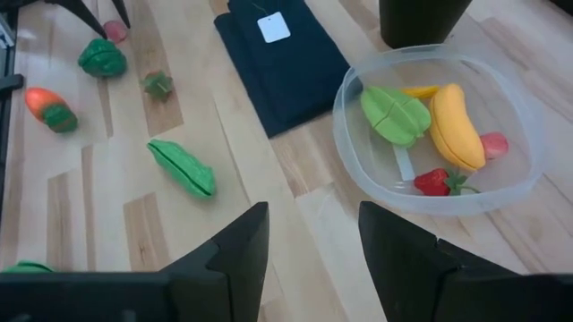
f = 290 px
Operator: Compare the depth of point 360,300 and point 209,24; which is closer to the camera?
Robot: Looks like point 360,300.
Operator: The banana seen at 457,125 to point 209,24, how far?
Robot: Close to 36.9 cm.
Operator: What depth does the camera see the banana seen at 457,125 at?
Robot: Maybe 27.5 cm.
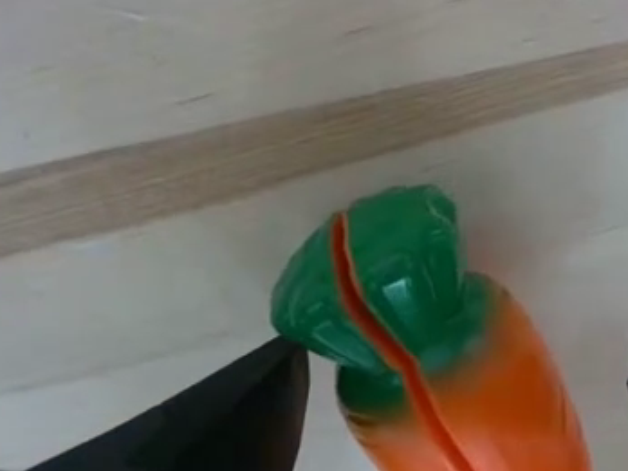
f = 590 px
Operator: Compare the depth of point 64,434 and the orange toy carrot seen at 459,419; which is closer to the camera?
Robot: Looks like the orange toy carrot seen at 459,419.
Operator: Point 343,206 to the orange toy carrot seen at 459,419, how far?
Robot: Close to 4.6 cm.
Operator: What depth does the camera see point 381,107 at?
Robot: Maybe 10.8 cm.
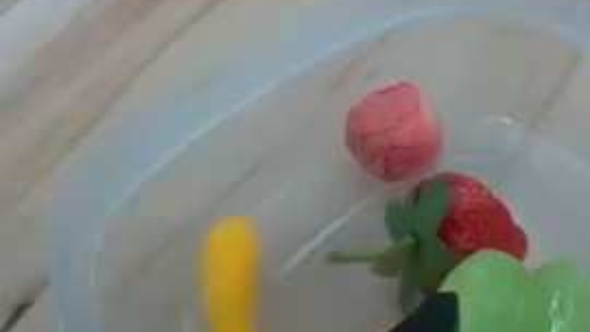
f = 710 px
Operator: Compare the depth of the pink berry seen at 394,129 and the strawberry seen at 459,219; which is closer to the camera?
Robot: Looks like the strawberry.
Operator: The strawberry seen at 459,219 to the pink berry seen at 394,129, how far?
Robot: Close to 4.5 cm.
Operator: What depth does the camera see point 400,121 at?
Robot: Maybe 20.8 cm.
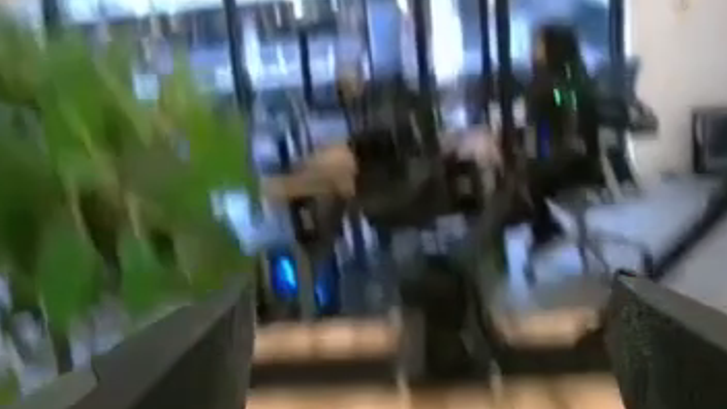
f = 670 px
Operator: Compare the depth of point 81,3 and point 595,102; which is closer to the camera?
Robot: Looks like point 595,102.
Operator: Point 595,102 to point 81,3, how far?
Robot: Close to 388.9 cm.
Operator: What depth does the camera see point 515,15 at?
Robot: Maybe 453.6 cm.
